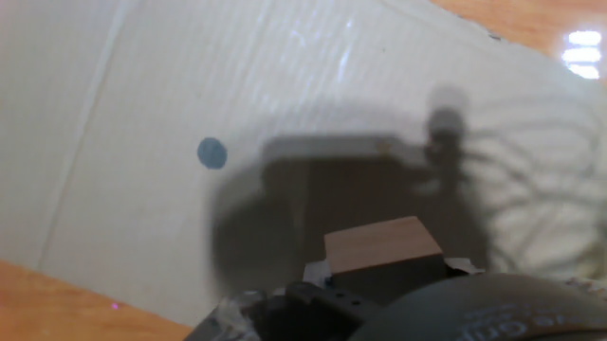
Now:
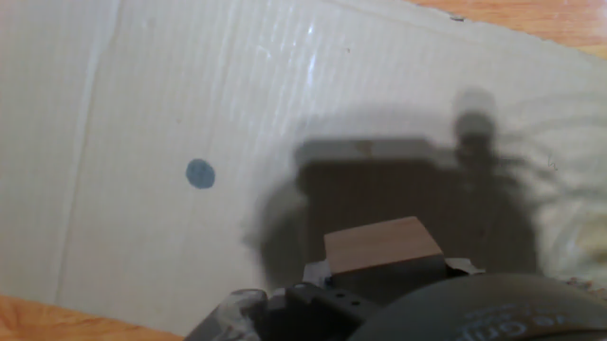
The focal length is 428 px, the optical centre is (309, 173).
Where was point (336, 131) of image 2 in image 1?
[358, 129]
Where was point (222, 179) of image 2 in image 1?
[233, 161]
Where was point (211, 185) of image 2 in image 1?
[221, 166]
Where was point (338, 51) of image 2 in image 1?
[372, 48]
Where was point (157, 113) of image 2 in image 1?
[177, 84]
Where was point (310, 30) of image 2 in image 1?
[349, 24]
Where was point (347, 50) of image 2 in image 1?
[382, 49]
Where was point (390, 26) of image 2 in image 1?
[428, 32]
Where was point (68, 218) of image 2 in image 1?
[65, 181]
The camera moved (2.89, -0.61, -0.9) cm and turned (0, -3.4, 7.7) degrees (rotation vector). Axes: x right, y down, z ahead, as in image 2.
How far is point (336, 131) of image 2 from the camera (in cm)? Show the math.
Match in image 1: (358, 129)
Lens distortion: small
With the camera's turn undone = (358, 129) rotated by (0, 3.4, -7.7) degrees = (377, 121)
Shift in x = 377 - 336 = 41 px
Pixels from centre = 377 - 309 = 68 px
Depth = (focal length * move right - pixels from centre * move ahead) / shift = (428 * 2.89 - 68 * (-0.9)) / 41 = (1236.92 - (-61.2)) / 41 = 1298.12 / 41 = 31.7 cm
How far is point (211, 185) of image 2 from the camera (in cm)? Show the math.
Match in image 1: (221, 166)
Lens distortion: small
With the camera's turn undone = (221, 166) rotated by (0, 3.4, -7.7) degrees = (247, 176)
Shift in x = 247 - 211 = 36 px
Pixels from centre = 247 - 309 = -62 px
Depth = (focal length * move right - pixels from centre * move ahead) / shift = (428 * 2.89 - (-62) * (-0.9)) / 36 = (1236.92 - 55.8) / 36 = 1181.12 / 36 = 32.8 cm
